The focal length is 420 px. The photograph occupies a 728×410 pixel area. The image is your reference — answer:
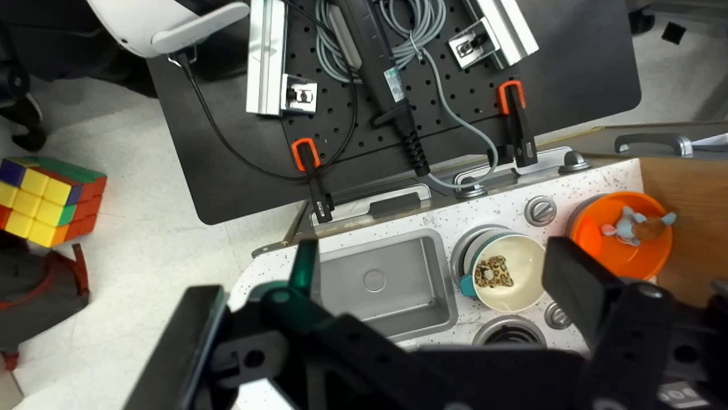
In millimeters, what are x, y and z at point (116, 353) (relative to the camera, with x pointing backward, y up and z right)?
(-1361, -484, -802)

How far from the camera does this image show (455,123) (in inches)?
22.55

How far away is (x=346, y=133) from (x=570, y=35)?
32.9 cm

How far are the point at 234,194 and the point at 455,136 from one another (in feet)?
1.04

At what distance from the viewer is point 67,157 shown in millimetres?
1286

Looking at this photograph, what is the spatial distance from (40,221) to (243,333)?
4.375ft

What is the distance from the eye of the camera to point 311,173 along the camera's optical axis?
55.8 cm

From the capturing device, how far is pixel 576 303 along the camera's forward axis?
0.456ft

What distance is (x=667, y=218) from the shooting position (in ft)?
2.02

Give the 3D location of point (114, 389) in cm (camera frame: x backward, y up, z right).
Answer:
(-138.0, -60.9, -82.2)

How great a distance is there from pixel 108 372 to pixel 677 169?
5.308 feet

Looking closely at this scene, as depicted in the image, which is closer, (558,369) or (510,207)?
(558,369)

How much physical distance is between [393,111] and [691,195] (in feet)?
1.45

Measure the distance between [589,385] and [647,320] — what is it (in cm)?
3.5

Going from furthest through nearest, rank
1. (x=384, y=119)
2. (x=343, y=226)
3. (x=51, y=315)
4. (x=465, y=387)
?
(x=51, y=315) → (x=343, y=226) → (x=384, y=119) → (x=465, y=387)

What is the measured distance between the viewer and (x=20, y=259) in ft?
3.73

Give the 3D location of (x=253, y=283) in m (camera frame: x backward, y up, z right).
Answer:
(-0.703, -0.133, -0.185)

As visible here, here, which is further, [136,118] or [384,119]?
[136,118]

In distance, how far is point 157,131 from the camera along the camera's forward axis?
4.203ft

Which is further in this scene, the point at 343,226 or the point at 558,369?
the point at 343,226

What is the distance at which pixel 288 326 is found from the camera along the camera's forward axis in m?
0.10

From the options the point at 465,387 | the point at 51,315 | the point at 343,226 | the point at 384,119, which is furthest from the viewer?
the point at 51,315

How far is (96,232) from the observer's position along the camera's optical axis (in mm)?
1315
